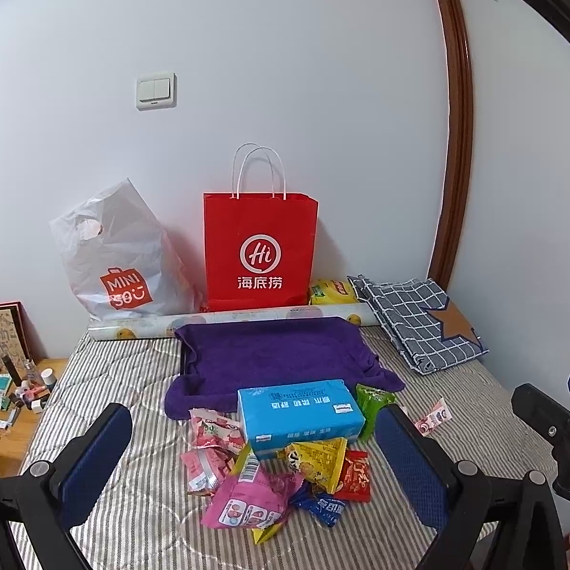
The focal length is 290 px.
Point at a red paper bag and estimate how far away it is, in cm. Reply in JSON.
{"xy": [258, 237], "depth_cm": 56.2}
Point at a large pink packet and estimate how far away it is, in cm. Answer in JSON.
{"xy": [252, 499], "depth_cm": 24.0}
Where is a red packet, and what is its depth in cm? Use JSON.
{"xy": [355, 473], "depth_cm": 31.0}
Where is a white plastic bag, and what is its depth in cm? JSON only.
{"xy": [123, 268], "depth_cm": 50.5}
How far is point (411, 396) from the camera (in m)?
0.458
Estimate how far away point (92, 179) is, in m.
0.544
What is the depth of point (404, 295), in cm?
67.5
